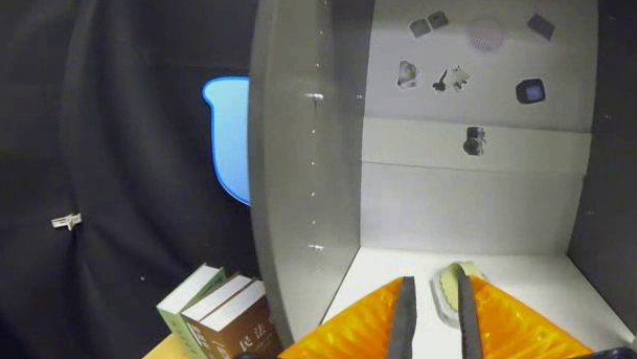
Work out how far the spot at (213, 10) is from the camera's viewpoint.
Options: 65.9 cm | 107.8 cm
65.9 cm
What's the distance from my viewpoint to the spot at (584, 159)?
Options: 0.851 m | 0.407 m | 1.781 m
0.407 m
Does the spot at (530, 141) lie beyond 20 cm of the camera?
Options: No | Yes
Yes
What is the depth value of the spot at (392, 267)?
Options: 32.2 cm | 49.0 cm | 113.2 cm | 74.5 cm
49.0 cm
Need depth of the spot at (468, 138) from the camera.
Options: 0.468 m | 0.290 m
0.468 m
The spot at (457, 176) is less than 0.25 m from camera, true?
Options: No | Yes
No
